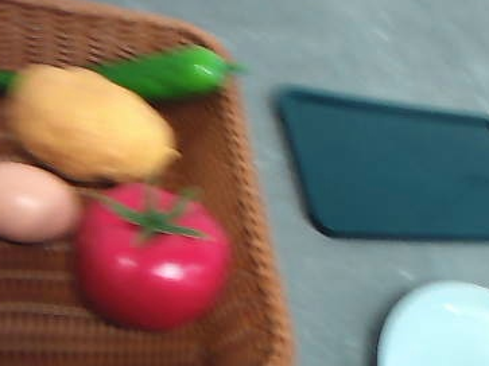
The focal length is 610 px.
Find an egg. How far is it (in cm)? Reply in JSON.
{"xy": [19, 201], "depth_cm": 33.3}
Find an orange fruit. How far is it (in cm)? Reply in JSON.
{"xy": [88, 124], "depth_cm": 35.7}
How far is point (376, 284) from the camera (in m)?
0.469
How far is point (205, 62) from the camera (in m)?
0.409
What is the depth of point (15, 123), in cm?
36.2
